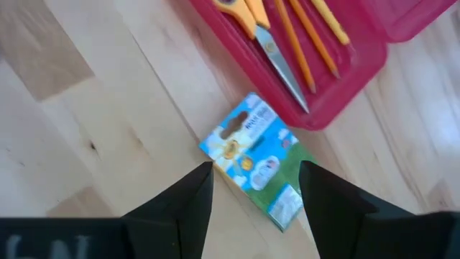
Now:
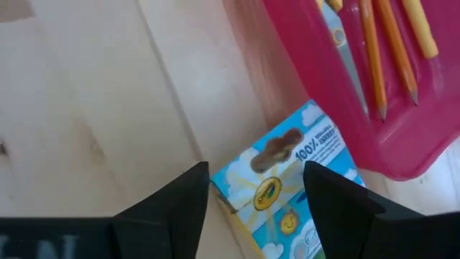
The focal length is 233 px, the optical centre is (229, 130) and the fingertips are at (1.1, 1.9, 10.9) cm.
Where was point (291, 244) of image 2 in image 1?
[250, 175]
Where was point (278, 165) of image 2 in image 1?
[235, 133]
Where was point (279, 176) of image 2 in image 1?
[236, 139]
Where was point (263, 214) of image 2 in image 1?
[230, 161]
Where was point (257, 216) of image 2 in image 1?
[227, 162]
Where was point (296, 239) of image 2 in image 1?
[253, 172]
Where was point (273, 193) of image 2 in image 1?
[234, 149]
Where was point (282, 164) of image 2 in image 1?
[237, 132]
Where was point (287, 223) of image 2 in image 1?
[245, 164]
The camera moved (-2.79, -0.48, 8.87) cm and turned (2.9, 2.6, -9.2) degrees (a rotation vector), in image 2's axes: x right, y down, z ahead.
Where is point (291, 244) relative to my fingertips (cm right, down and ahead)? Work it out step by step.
Match in image 1: (250, 175)
Lens distortion: small
With the camera's turn undone = (250, 175) rotated by (-2.9, -2.6, 9.2) degrees = (231, 189)
Parallax in x = 231 - 291 = -60 px
Pixels from centre = 231 - 229 = 2 px
Depth = (focal length * move right - pixels from centre * move ahead) / parallax = (233 * (-2.79) - 2 * 8.87) / (-60) = (-650.07 - 17.74) / (-60) = -667.81 / (-60) = 11.1 cm
Right of the camera = (x - centre x) * depth / focal length = (291 - 229) * 11.1 / 233 = 3.0 cm
Down from the camera = (y - centre y) * depth / focal length = (244 - 130) * 11.1 / 233 = 5.4 cm
Offset = (right, down, depth) - fingertips = (3.0, 5.4, 11.1) - (1.1, 1.9, 10.9) = (1.9, 3.5, 0.2) cm
Between the fingers? no
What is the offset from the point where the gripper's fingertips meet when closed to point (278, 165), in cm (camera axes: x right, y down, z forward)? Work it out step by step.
Match in image 1: (235, 133)
Lens distortion: small
With the camera's turn undone = (235, 133) rotated by (-2.9, -2.6, 9.2) degrees = (223, 145)
Parallax in x = 223 - 278 = -55 px
Pixels from centre = 223 - 229 = -6 px
Depth = (focal length * move right - pixels from centre * move ahead) / parallax = (233 * (-2.79) - (-6) * 8.87) / (-55) = (-650.07 - (-53.22)) / (-55) = -596.85 / (-55) = 10.9 cm
Right of the camera = (x - centre x) * depth / focal length = (278 - 229) * 10.9 / 233 = 2.3 cm
Down from the camera = (y - centre y) * depth / focal length = (165 - 130) * 10.9 / 233 = 1.6 cm
Offset = (right, down, depth) - fingertips = (2.3, 1.6, 10.9) - (1.1, 1.9, 10.9) = (1.2, -0.3, 0.0) cm
Between the fingers? yes
